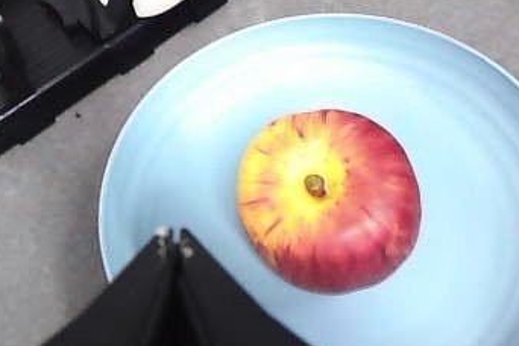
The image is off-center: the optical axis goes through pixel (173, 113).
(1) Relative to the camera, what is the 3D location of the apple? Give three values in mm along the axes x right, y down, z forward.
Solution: 57, 34, 251
